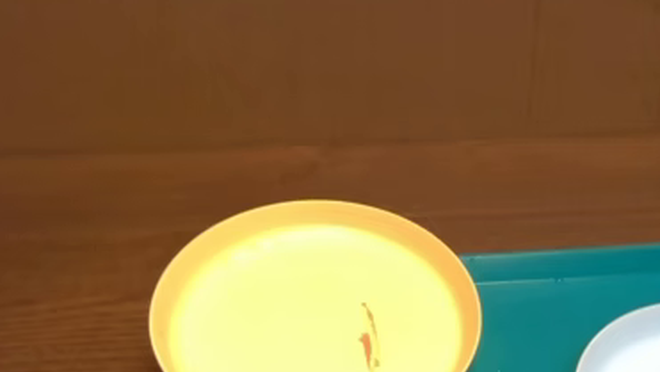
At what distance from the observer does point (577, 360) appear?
0.308 m

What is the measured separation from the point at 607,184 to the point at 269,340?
0.335 meters

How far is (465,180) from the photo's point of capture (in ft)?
1.716

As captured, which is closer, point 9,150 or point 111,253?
point 111,253

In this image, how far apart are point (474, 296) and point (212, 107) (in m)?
0.379

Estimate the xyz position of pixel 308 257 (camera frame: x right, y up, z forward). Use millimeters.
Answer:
(-13, -49, 398)

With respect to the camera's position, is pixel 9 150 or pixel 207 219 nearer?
pixel 207 219

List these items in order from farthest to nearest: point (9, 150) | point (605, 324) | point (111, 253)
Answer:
point (9, 150)
point (111, 253)
point (605, 324)

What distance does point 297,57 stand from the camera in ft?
1.923

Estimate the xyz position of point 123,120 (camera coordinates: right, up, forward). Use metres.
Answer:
(-0.209, 0.067, 0.627)

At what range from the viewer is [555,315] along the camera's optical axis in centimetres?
34.4

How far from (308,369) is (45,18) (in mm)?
449

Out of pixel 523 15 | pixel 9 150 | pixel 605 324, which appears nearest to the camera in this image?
pixel 605 324

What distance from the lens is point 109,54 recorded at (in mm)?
597

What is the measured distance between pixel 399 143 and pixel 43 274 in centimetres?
34.5

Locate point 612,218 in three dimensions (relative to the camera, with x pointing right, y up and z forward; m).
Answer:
(0.230, -0.026, 0.444)

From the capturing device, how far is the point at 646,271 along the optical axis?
37.3 cm

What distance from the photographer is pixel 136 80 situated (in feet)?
1.993

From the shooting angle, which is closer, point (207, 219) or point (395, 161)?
point (207, 219)

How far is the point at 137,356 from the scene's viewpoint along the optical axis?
1.163 feet

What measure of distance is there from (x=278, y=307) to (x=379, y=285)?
66 mm

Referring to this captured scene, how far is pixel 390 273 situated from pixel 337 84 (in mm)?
273

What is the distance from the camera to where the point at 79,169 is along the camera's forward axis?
0.610 metres
